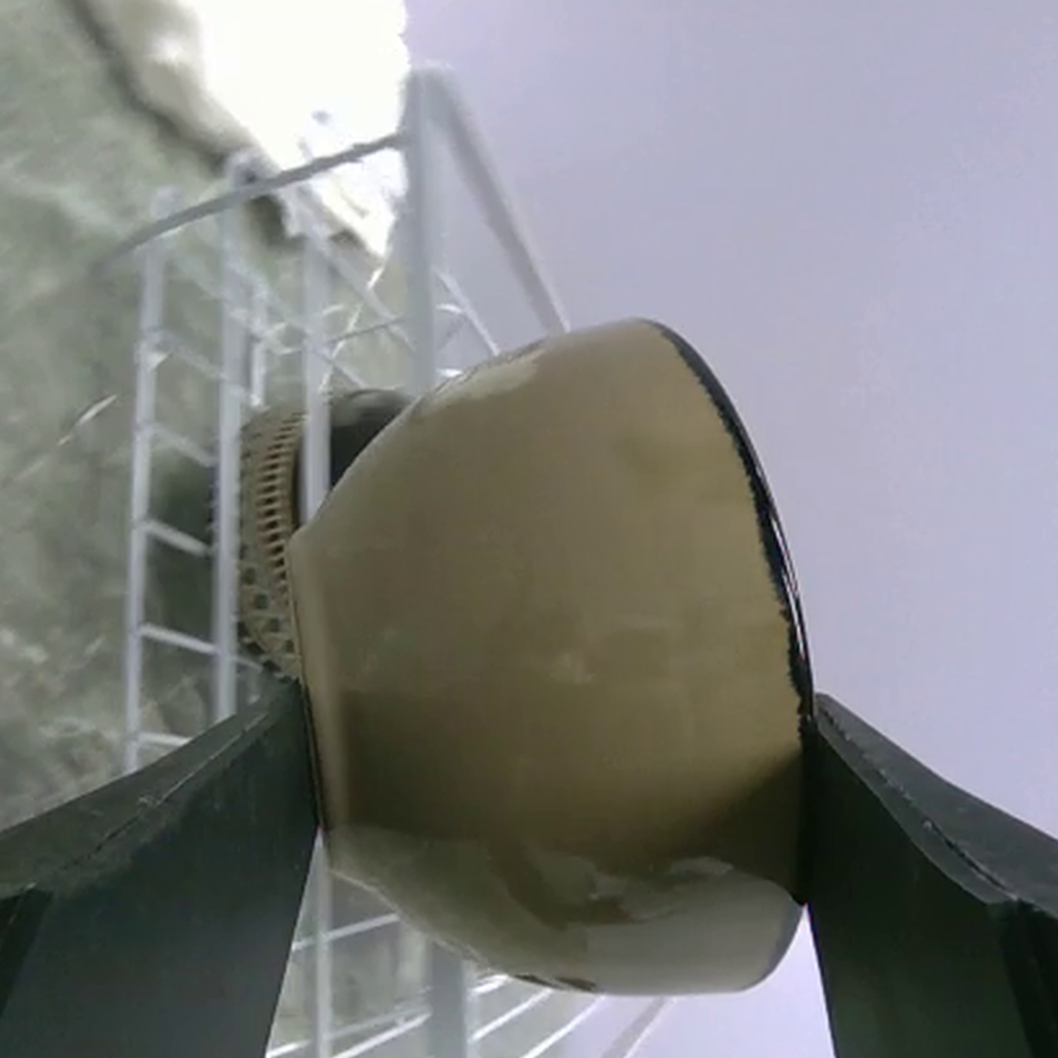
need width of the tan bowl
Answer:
2.8 inches.
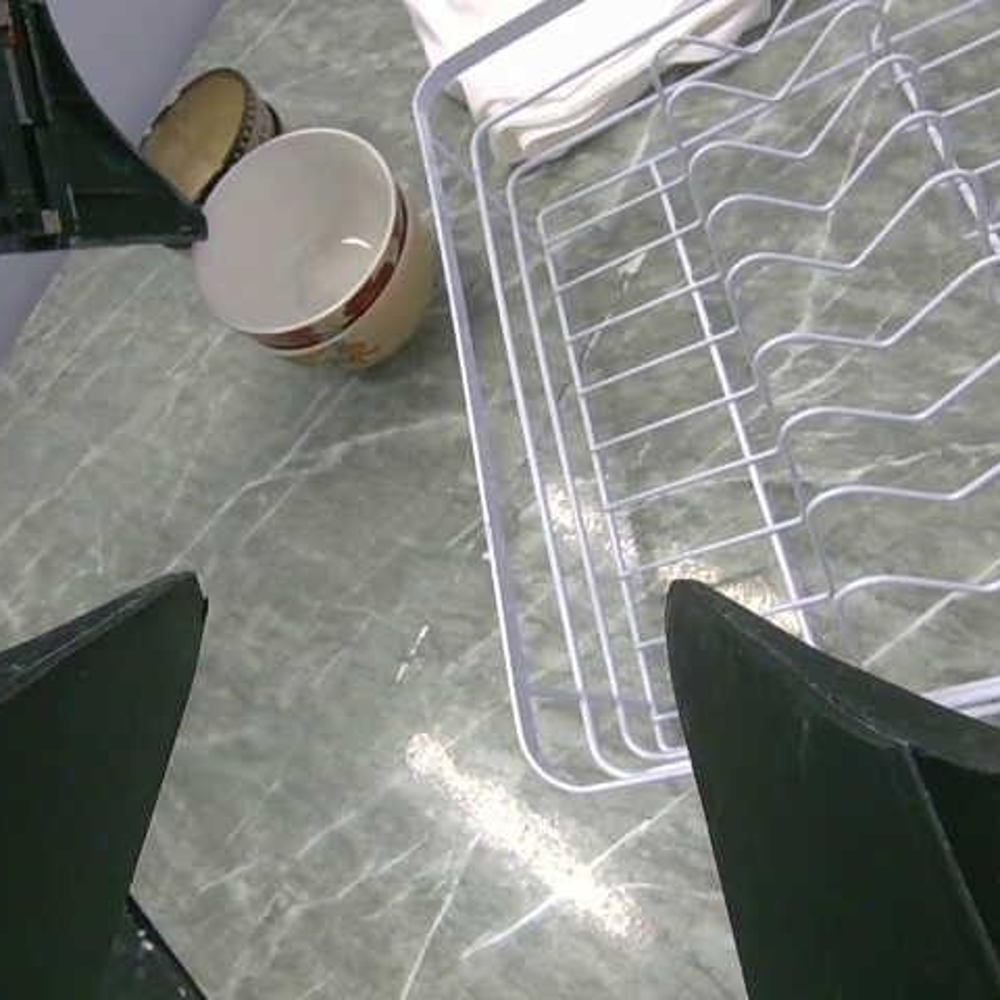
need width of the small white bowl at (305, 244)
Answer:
4.6 inches.
